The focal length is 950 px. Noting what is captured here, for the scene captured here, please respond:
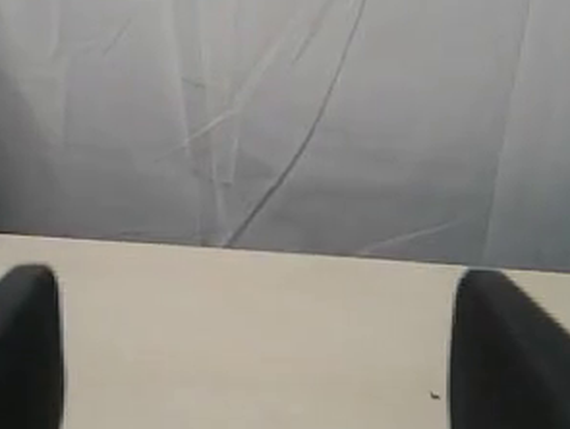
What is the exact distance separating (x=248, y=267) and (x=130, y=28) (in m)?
0.24

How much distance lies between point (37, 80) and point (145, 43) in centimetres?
9.9

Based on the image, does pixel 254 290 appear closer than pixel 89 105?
Yes

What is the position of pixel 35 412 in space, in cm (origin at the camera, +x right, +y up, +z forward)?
(-2.8, -2.2, 11.0)

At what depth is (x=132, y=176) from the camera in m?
0.85

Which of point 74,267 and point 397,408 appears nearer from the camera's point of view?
point 397,408

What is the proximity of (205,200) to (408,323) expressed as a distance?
269 millimetres

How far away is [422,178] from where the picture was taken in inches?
34.58

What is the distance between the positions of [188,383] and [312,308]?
132mm

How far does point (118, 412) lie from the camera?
1.713 ft

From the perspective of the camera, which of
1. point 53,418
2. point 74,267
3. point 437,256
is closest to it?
point 53,418

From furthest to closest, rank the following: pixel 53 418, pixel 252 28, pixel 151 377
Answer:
1. pixel 252 28
2. pixel 151 377
3. pixel 53 418

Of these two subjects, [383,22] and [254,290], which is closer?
[254,290]

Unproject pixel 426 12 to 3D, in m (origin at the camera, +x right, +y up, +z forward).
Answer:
(0.123, 0.175, 0.817)

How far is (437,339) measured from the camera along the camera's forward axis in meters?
0.65

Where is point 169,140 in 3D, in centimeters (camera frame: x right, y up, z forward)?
(-10.3, 6.5, 84.1)

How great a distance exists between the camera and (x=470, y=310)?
111 mm

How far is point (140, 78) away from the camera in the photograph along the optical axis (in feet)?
2.68

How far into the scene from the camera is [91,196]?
0.86 metres

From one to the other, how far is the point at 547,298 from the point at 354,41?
264mm

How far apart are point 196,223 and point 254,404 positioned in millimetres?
348

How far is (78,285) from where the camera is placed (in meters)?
0.64

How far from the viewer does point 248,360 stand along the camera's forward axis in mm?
589
